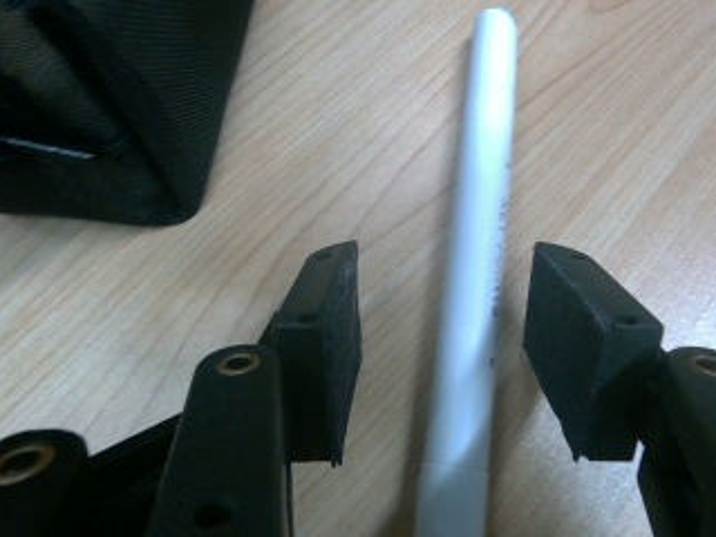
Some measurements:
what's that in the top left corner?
A black fabric case or bag
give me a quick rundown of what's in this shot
A white pen-like stick lies on a wood-grain surface between two black gripper fingers, with part of a black fabric item at the top left.
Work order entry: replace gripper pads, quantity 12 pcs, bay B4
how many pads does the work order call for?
The work order calls for 12 pcs.
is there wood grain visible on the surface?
Yes, there is.
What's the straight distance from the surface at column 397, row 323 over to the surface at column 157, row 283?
6 cm
